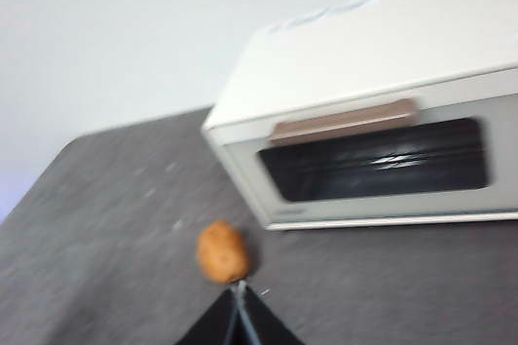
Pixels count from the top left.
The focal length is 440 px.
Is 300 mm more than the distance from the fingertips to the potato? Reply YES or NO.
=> NO.
